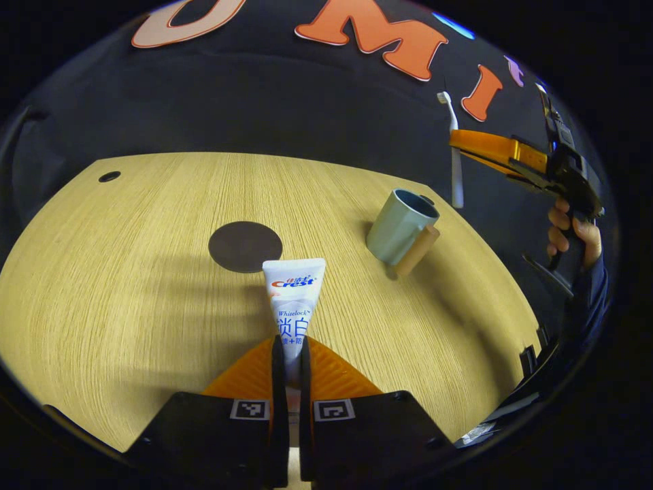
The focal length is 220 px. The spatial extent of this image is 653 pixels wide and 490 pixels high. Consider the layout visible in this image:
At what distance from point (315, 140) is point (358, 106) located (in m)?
0.177

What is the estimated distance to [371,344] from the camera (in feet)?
0.868

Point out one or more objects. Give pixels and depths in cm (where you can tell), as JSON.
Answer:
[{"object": "pale green cup", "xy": [398, 226]}, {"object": "wooden table", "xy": [128, 272], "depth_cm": 19.6}, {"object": "white toothbrush", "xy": [454, 160]}, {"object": "white toothpaste tube", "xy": [294, 292]}, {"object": "dark round coaster", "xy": [244, 247]}]

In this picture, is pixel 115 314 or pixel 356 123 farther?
pixel 356 123

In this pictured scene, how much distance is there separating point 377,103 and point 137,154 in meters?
0.711

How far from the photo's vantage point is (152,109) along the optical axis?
0.300 metres

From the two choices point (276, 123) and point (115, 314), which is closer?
point (115, 314)

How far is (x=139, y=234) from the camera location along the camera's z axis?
9.46 inches

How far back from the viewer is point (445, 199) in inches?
36.99

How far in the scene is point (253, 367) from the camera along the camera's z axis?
0.090 meters

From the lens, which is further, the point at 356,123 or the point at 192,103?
the point at 356,123

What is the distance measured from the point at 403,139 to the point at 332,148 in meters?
0.247

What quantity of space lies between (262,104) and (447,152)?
2.234ft

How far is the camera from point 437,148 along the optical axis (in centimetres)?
66.4

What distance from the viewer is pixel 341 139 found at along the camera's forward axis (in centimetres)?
59.0

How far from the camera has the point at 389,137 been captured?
23.80 inches

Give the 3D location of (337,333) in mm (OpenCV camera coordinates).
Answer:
(18, 129, 262)

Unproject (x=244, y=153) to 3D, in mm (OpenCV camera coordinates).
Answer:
(-227, -306, 547)
